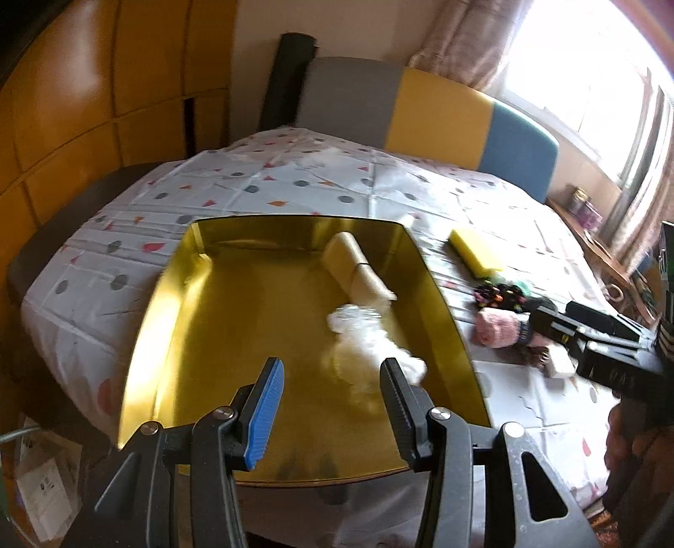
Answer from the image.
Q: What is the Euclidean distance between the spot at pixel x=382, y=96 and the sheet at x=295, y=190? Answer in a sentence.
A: The distance from the spot at pixel x=382, y=96 to the sheet at x=295, y=190 is 68.1 centimetres.
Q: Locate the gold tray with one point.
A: x=177, y=321
